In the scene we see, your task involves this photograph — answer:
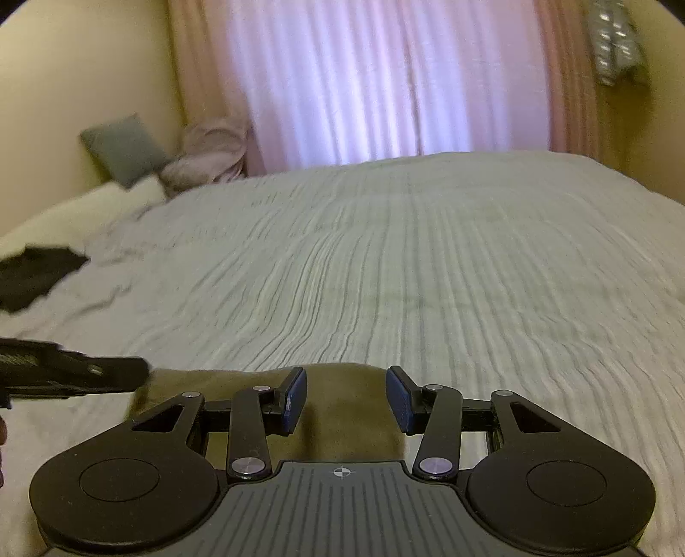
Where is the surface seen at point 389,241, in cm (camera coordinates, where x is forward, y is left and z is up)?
(52.1, -8.5, 9.1)

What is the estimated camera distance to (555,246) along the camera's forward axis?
417 mm

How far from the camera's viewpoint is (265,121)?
167.4 cm

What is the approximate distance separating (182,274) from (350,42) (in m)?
1.647

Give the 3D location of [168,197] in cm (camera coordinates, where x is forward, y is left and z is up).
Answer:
(140.0, 86.5, 50.2)

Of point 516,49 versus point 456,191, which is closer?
point 456,191

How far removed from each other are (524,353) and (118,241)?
3.384 feet

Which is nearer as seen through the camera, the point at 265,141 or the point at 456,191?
the point at 456,191

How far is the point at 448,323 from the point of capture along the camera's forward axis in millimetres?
323

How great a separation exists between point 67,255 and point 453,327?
2.876 ft

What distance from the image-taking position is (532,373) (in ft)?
0.761

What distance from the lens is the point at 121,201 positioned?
1131 mm

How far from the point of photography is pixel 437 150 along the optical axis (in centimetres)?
162.0

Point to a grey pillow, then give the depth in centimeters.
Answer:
[122,146], 117.6 centimeters

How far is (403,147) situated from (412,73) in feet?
1.497

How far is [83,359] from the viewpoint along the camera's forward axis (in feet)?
0.530

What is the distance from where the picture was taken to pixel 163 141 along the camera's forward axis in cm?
158.5

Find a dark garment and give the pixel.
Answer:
(34, 274)

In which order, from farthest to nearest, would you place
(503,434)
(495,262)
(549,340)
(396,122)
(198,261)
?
(396,122) → (198,261) → (495,262) → (549,340) → (503,434)
